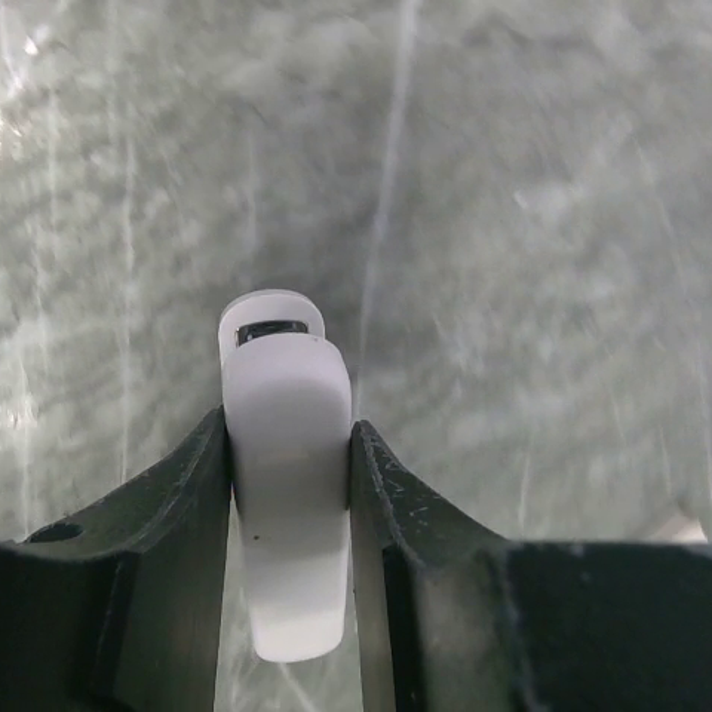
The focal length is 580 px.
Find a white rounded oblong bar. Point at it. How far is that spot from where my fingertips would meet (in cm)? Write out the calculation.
Where the fingertips would meet: pixel (296, 429), depth ≈ 14.9 cm
White rounded oblong bar: pixel (287, 491), depth ≈ 13.3 cm
Forward = object depth − fingertip depth = 13.3 − 14.9 = -1.6 cm
Right of the fingertips ≈ -0.2 cm
Down from the fingertips ≈ 1.3 cm
Total distance = √(forward² + right² + down²) = √((-1.6)² + (-0.2)² + 1.3²) = 2.1 cm
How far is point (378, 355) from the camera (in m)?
0.20
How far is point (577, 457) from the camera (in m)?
0.23
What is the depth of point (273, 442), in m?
0.13
